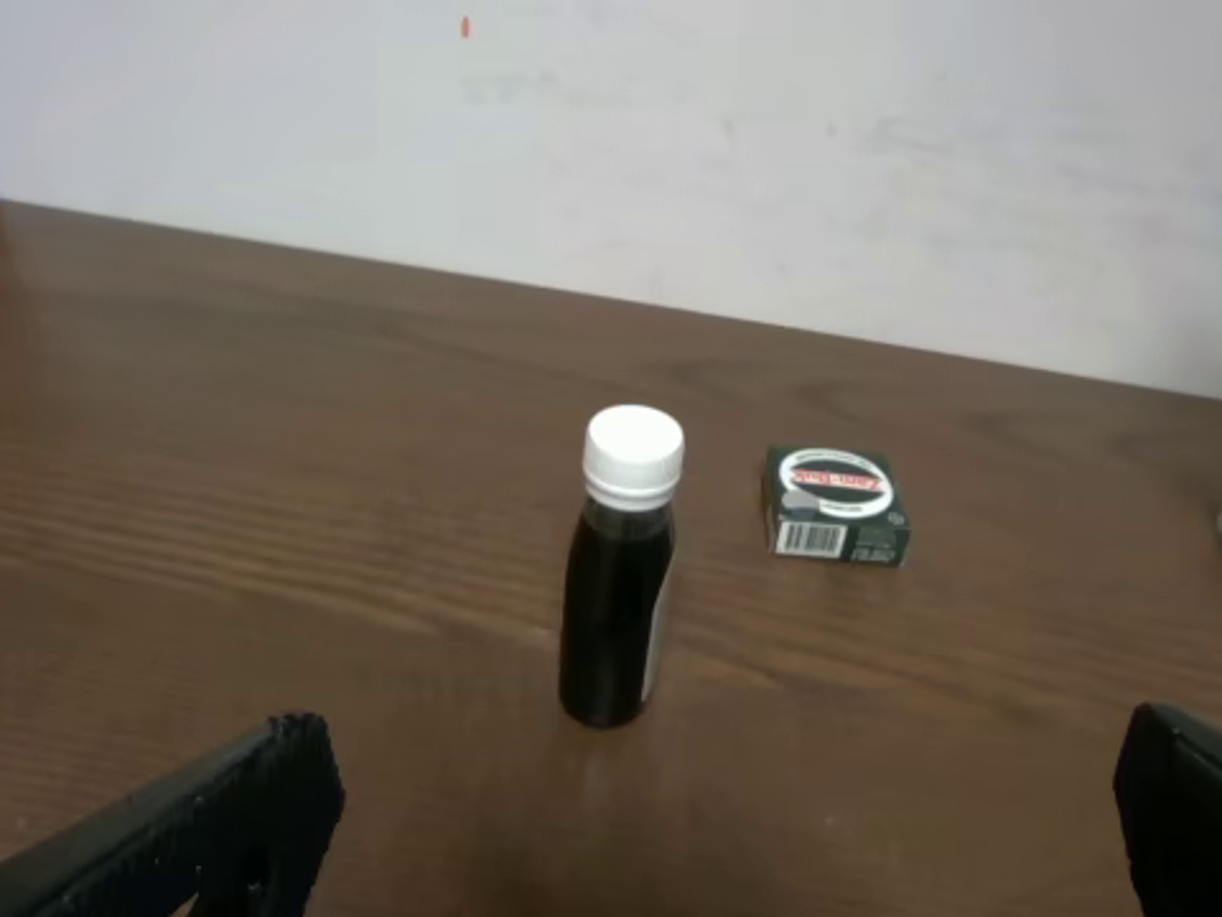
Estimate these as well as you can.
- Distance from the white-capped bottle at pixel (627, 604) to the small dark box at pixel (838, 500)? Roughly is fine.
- They're about 15 cm apart.
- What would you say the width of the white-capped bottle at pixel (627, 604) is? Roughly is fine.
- 3 cm
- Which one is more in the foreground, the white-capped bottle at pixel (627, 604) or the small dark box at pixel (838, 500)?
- The white-capped bottle, it seems.
